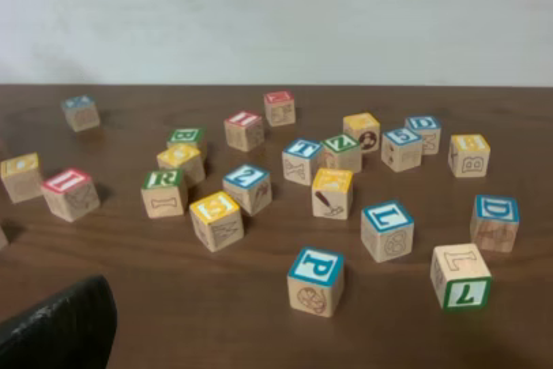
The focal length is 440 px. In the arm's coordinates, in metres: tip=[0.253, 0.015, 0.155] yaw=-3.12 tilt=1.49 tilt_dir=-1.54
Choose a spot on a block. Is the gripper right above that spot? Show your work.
Block: at (315, 278)
Going straight down, the gripper lands: below the picture
Gap right in the picture ≈ -0.018 m
Gap up in the picture ≈ 0.140 m
Picture right, in the arm's axes = (cos(yaw), sin(yaw)) = (cos(-3.12), sin(-3.12)) = (-1.000, -0.022)
Picture up, in the arm's axes = (-sin(yaw), cos(yaw)) = (0.022, -1.000)
Move = gap right × picture right + gap up × picture up = -0.018 × (-1.000, -0.022) + 0.140 × (0.022, -1.000) = (0.021, -0.140) m
Goal = tip + move = (0.253, 0.015) + (0.021, -0.140) = (0.274, -0.125) m
Length of the move = √(0.021² + (-0.140)²) = 0.142 m
Lined up (within 0.02 m)? 0.142 ≥ 0.02, so no
